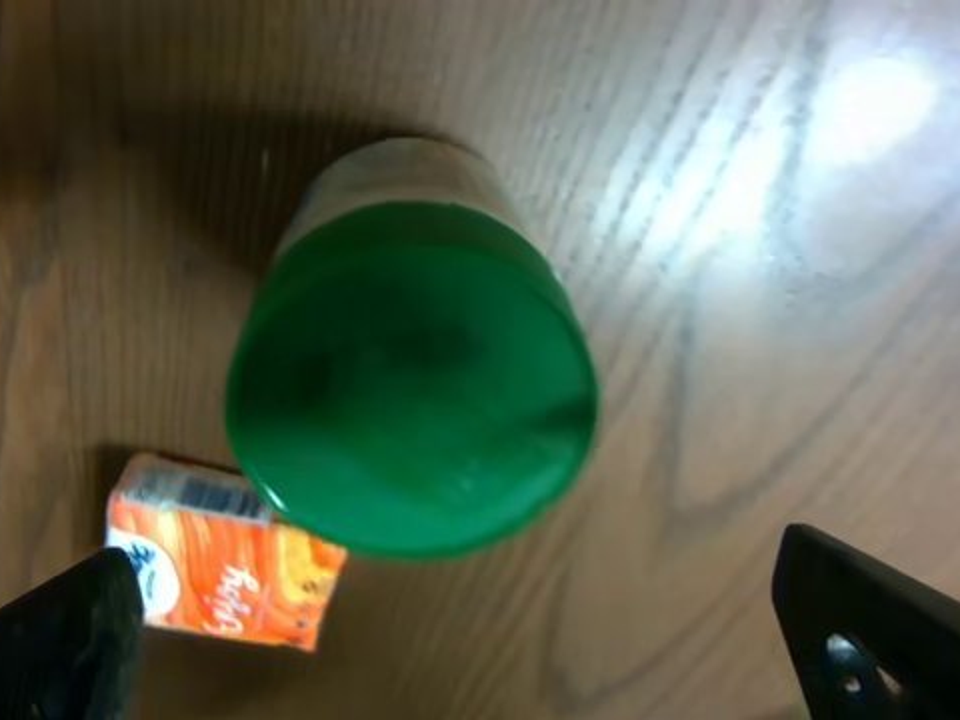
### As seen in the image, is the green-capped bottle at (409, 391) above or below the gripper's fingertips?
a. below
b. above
b.

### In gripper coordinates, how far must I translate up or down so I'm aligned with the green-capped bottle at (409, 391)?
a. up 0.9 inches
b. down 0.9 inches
a.

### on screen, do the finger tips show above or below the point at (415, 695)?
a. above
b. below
a.

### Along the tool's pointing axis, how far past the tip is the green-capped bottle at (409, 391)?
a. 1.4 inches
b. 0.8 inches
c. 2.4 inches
b.

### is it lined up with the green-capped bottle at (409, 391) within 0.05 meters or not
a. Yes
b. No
a.

